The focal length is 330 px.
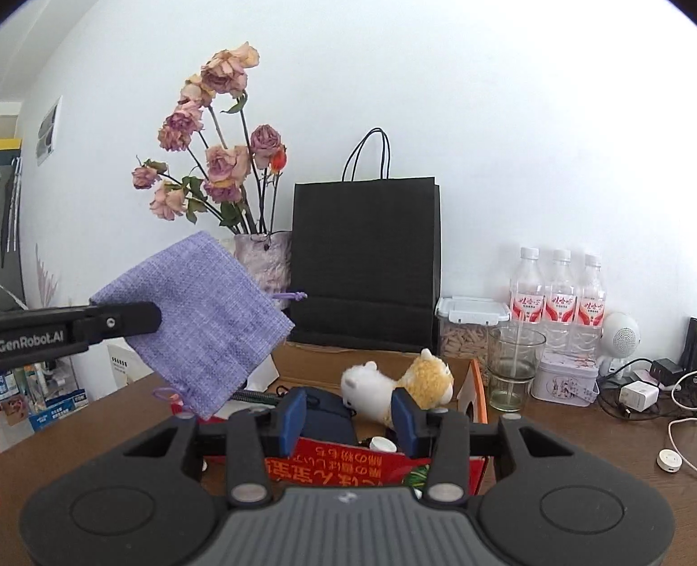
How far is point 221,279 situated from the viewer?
0.212 metres

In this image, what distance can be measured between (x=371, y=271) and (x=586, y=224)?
40.5 centimetres

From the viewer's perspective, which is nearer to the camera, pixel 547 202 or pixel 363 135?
pixel 547 202

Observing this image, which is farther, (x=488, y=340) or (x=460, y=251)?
(x=460, y=251)

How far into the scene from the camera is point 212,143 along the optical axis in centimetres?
75.1

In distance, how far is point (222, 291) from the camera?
21.0 cm

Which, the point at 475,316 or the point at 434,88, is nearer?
the point at 475,316

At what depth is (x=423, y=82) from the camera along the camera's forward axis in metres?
0.557

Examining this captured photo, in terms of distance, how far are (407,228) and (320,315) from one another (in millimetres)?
214

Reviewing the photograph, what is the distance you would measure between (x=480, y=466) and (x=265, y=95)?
0.802 metres

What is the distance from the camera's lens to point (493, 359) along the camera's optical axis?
0.445 meters

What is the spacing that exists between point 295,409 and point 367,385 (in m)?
0.287

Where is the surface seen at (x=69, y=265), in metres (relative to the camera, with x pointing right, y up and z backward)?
(-1.309, 0.125, -1.163)

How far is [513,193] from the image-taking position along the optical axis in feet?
1.752

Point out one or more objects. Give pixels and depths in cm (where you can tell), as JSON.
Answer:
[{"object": "black paper bag", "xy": [366, 261], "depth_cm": 54.1}, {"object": "glass", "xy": [514, 369]}, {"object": "cardboard box", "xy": [476, 387], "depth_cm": 36.1}]

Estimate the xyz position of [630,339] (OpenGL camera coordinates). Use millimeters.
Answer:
(484, -82, -416)

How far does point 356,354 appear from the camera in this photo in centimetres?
48.4

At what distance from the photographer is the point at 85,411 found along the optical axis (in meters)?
0.381
